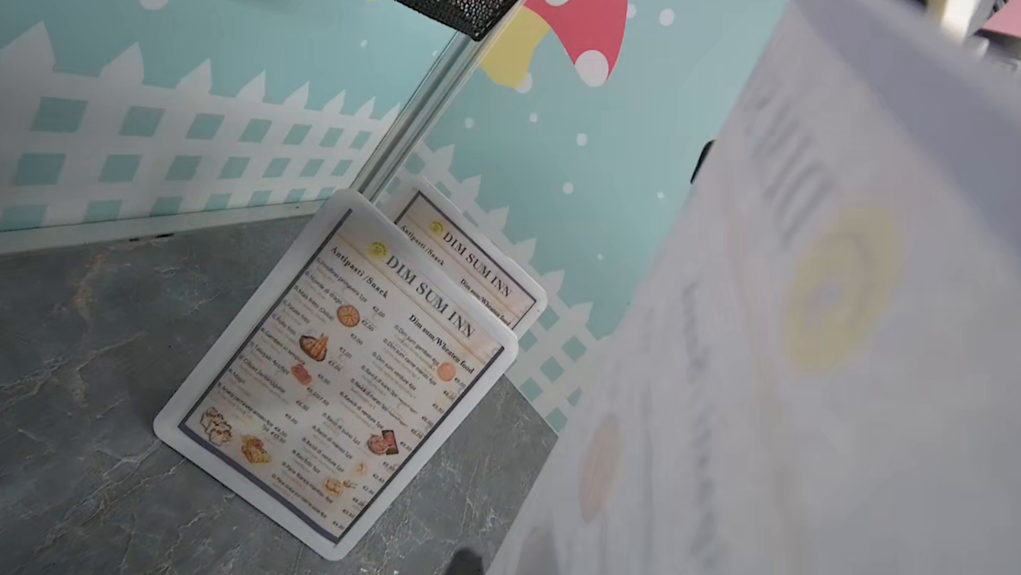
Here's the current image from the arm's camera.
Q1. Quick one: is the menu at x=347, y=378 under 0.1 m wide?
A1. No.

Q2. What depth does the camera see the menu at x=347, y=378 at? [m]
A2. 0.374 m.

